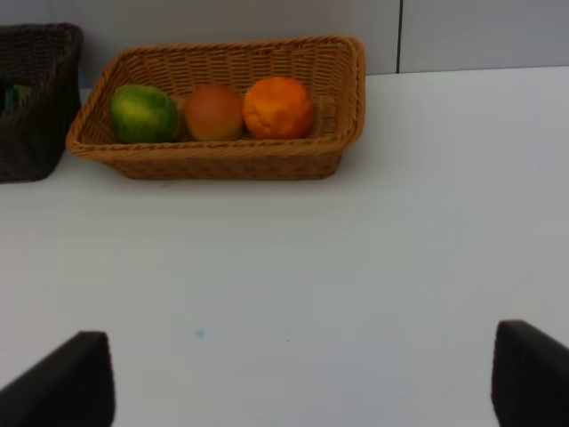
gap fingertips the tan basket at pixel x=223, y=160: 41.4 centimetres
